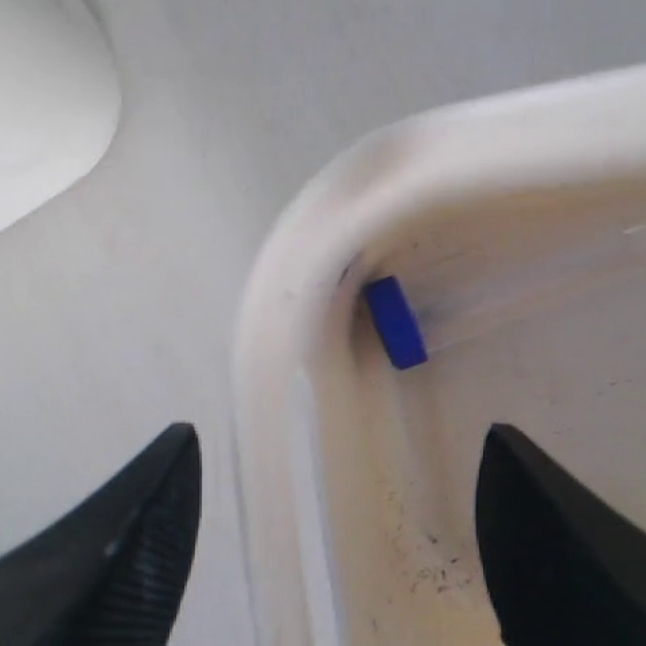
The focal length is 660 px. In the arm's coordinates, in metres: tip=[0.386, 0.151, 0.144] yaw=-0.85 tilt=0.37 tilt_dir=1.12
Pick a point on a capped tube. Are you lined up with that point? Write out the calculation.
Capped tube: pixel (396, 322)
Going straight down, the gripper lands at: (392, 372)
Gap right in the image ~ 0.002 m
Gap up in the image ~ 0.021 m
Image right, in the arm's axes = (cos(yaw), sin(yaw)) = (cos(-0.85), sin(-0.85)) = (0.660, -0.751)
Image up, in the arm's axes = (-sin(yaw), cos(yaw)) = (0.751, 0.660)
Move = gap right * image right + gap up * image up = 0.002 * (0.660, -0.751) + 0.021 * (0.751, 0.660) = (0.017, 0.012) m
Target = tip + move = (0.386, 0.151) + (0.017, 0.012) = (0.403, 0.163) m
Length of the move = sqrt(0.017**2 + 0.012**2) = 0.021 m
Lined up (within 0.02 m)? 0.021 >= 0.02, so no
